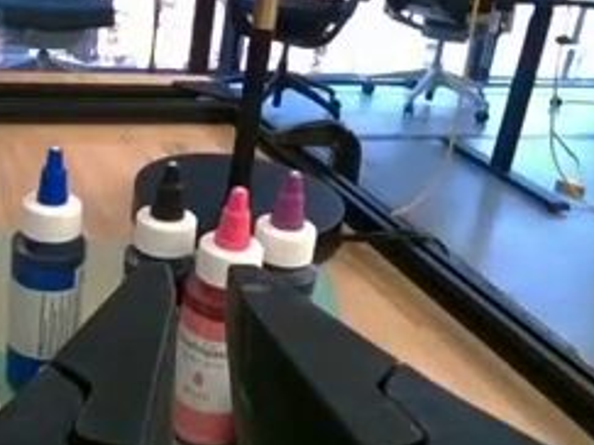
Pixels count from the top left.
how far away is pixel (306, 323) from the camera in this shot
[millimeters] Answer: Pixel (306, 323) sits about 88 mm away.
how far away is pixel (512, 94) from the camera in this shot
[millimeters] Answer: Pixel (512, 94) sits about 3285 mm away.
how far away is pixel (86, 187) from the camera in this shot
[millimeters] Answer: Pixel (86, 187) sits about 607 mm away.
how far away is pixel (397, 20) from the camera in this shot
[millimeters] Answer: Pixel (397, 20) sits about 3814 mm away.
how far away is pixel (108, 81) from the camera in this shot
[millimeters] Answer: Pixel (108, 81) sits about 865 mm away.
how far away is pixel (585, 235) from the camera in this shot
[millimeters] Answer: Pixel (585, 235) sits about 2957 mm away.
